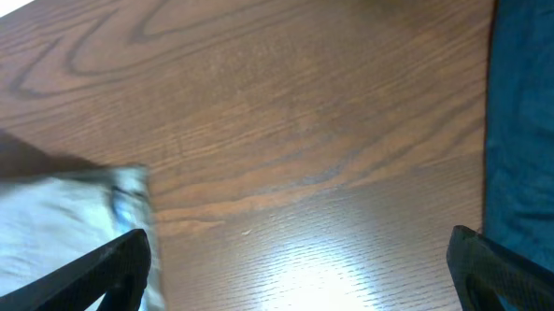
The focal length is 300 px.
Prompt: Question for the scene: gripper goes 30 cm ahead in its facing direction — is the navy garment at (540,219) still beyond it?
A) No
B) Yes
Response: A

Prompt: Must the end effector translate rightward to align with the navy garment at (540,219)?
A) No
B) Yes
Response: B

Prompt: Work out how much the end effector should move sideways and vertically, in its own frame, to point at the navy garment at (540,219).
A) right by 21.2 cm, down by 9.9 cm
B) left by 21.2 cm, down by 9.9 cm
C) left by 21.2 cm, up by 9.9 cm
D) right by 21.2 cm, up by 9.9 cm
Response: A

